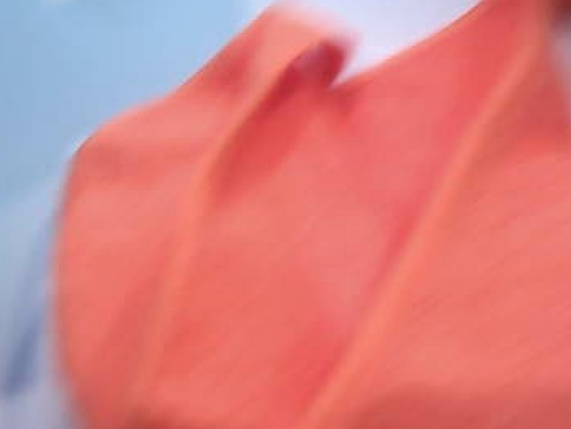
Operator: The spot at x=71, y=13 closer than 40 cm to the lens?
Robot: Yep
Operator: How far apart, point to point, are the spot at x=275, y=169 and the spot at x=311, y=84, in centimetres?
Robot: 3.2 cm
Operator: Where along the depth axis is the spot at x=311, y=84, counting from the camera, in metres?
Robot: 0.209 m
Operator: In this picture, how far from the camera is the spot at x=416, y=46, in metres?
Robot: 0.216 m
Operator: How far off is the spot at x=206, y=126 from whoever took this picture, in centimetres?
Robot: 20.7 cm
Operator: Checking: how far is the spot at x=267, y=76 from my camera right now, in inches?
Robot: 8.0 in
